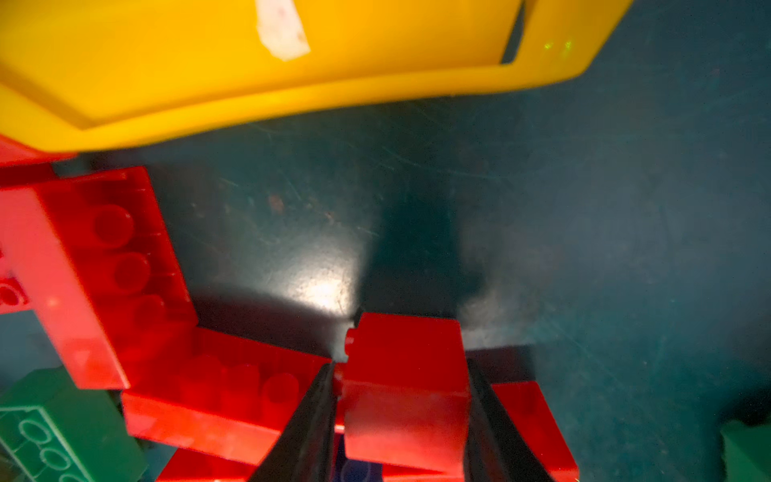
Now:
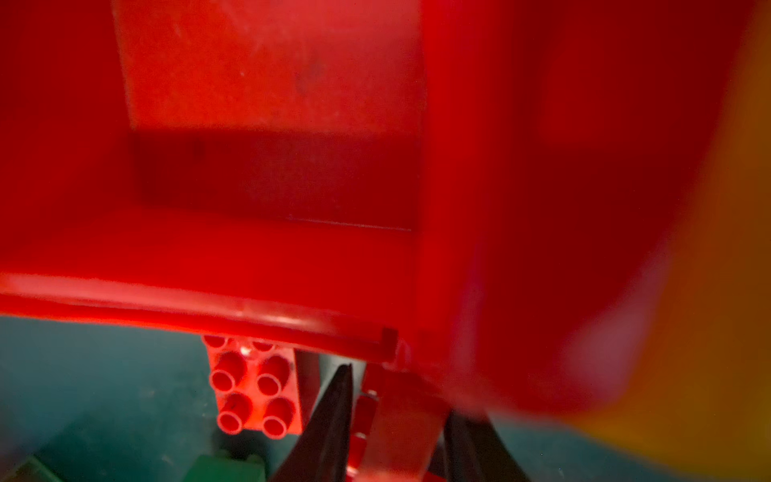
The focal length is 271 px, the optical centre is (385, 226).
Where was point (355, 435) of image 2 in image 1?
moved
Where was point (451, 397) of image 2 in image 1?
moved
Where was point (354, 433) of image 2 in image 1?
moved
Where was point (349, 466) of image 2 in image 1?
moved
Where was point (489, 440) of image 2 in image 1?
on the gripper
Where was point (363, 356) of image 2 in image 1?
moved
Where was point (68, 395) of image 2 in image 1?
out of view
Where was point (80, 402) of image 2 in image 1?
out of view
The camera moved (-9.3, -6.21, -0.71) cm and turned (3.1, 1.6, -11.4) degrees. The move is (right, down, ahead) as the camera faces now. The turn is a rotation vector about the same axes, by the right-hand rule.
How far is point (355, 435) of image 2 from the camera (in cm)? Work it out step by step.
In image 1: it moved, so can't triangulate
Depth ≈ 7.6 cm
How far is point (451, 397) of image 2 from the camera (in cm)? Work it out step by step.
In image 1: it moved, so can't triangulate
Depth ≈ 6.4 cm
